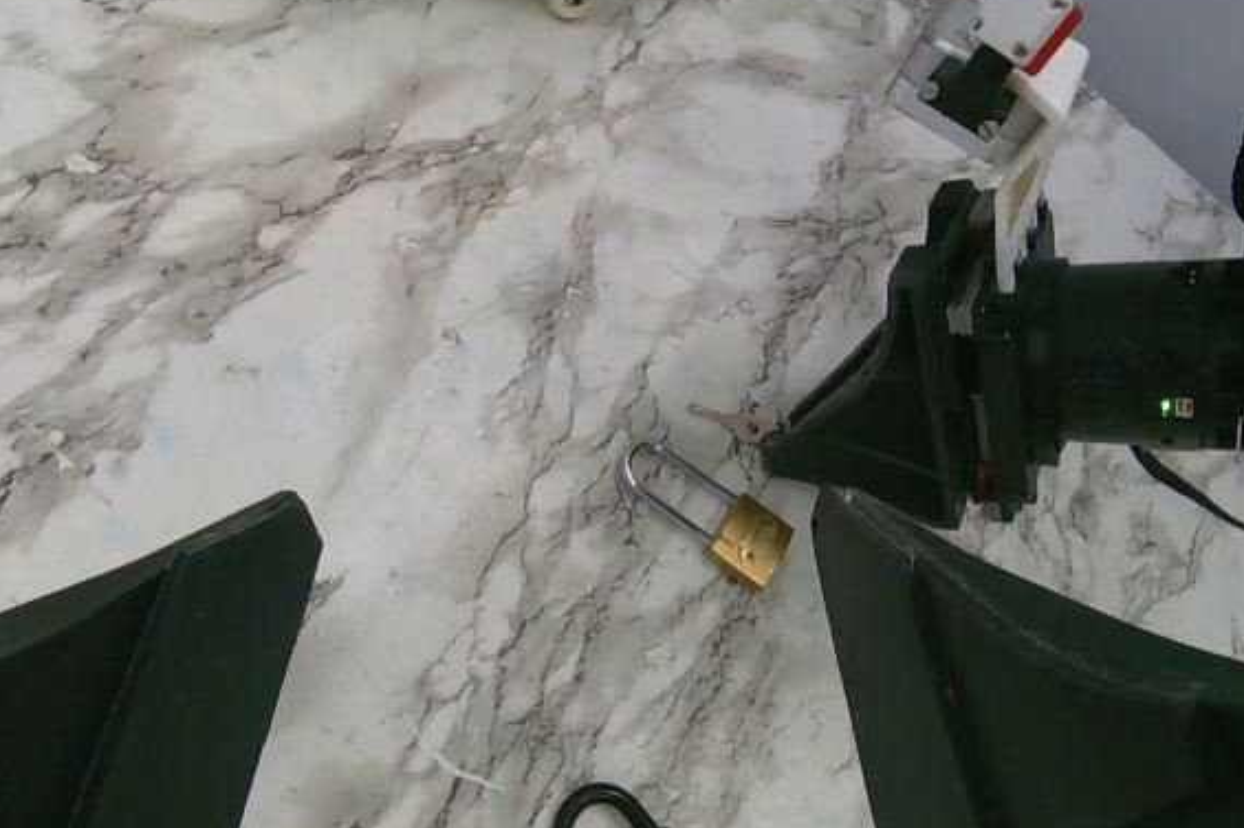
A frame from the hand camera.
Seen from the camera, the padlock at x=751, y=542 lies at a depth of 333 mm.
The longest side of the padlock at x=751, y=542 is approximately 73 mm.
